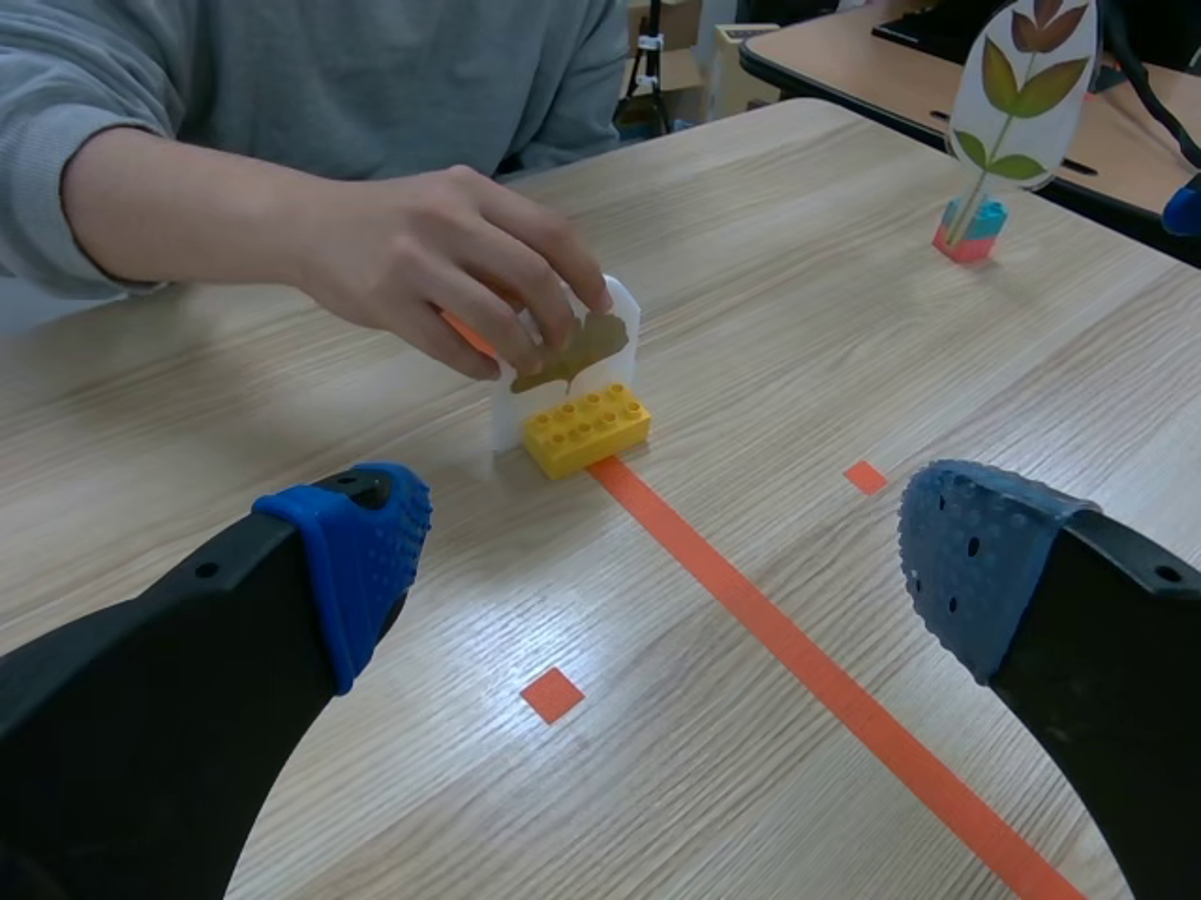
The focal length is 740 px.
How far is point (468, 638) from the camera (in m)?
0.33
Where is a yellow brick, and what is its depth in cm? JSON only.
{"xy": [590, 430], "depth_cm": 39.2}
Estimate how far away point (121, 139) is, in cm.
35.6
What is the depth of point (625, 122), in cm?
228.9
